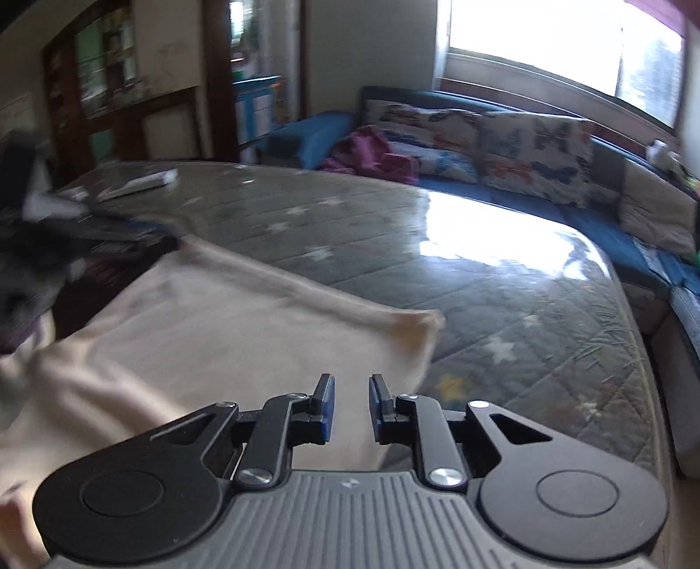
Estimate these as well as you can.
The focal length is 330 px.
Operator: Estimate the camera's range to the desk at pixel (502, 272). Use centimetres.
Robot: 31.7 cm
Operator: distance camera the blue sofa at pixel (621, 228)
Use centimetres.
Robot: 122.7 cm
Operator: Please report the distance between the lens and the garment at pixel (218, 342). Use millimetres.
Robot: 229 mm
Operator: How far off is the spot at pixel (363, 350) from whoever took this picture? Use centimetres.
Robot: 22.7 cm
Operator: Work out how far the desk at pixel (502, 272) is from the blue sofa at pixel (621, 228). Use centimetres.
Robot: 159.0 cm
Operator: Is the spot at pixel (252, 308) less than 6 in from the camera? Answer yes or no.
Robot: no
